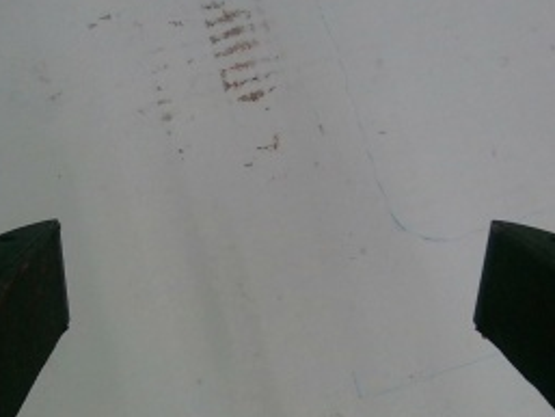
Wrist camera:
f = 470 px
Out of pixel [545, 348] and pixel [74, 344], the one further from the camera is pixel [74, 344].
Out of pixel [277, 93] and pixel [156, 327], the one further from the camera is pixel [277, 93].
Out of pixel [417, 61] and pixel [117, 316], the one further from the camera is pixel [417, 61].
The camera sees the mat located at [309, 223] at a depth of 11.3 in.
Judging by eye, pixel [188, 385] is 10.0 in from the camera.
Going straight from pixel [188, 385] to the mat located at [309, 223] covers 4.6 in.
The distance from pixel [74, 344] to pixel [545, 348] is 9.1 in.
Measured in 3D, the distance from pixel [277, 93] to pixel [417, 61] is 3.9 in.
